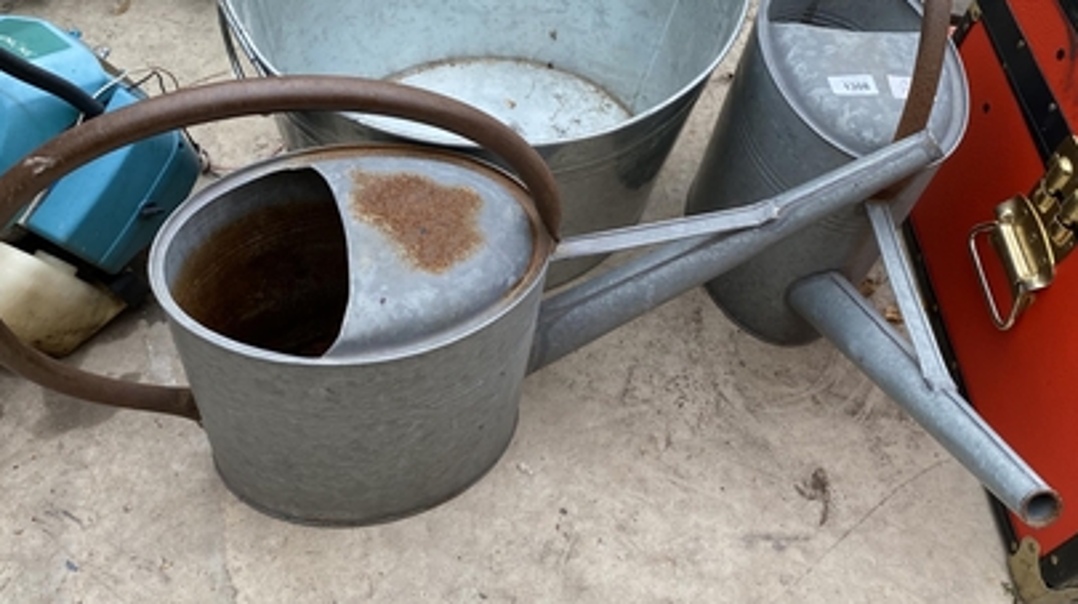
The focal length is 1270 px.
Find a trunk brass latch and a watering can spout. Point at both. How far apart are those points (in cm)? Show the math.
Trunk brass latch: at (1042, 224), depth ≈ 90.5 cm
Watering can spout: at (704, 248), depth ≈ 85.8 cm
Gap across the image ≈ 24.5 cm
Depth gap = 90.5 - 85.8 = 4.7 cm
Straight-line distance = √(gap across the image² + depth gap²) = √(24.5² + 4.7²) = 24.9 cm
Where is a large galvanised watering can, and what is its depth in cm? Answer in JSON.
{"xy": [456, 278], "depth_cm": 73.8}
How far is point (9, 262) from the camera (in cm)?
88.6
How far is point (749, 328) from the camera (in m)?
1.064
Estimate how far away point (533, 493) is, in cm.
95.6
